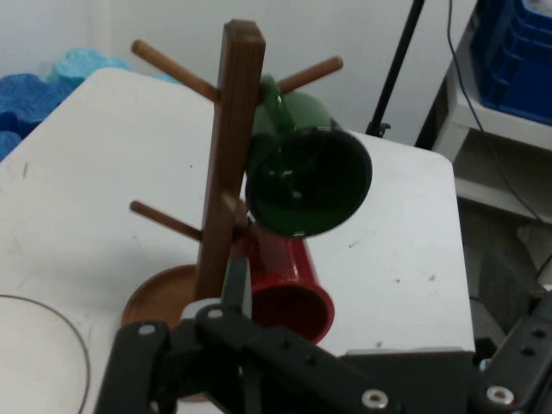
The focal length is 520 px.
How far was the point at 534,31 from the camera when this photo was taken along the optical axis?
107.1cm

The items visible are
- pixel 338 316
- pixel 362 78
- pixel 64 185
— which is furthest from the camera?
pixel 362 78

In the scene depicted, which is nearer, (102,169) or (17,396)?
(17,396)

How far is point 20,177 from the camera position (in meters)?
0.63

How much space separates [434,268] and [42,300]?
442 millimetres

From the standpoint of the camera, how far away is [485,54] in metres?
1.32

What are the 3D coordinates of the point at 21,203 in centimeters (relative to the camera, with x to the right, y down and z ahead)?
(-29.0, -0.3, 59.7)

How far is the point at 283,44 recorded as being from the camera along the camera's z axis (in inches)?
45.13

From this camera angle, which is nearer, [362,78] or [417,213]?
[417,213]

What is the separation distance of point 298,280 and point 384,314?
20.6 centimetres

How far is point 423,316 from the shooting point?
586 millimetres

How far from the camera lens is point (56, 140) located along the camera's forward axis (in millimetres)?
690

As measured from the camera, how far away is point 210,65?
3.920ft

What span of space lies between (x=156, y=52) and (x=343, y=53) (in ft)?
2.96

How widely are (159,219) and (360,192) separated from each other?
5.96 inches

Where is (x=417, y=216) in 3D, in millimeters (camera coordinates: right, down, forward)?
(193, 14, 714)

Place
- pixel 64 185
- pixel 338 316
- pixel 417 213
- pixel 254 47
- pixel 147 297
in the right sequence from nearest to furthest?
pixel 254 47 → pixel 147 297 → pixel 338 316 → pixel 64 185 → pixel 417 213

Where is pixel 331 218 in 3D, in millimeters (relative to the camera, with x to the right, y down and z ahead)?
(41, 9, 386)

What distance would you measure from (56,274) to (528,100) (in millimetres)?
1043

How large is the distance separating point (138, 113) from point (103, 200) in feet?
0.63

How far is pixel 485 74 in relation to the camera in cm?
125.8

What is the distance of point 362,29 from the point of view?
1108 millimetres

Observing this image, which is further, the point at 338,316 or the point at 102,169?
the point at 102,169
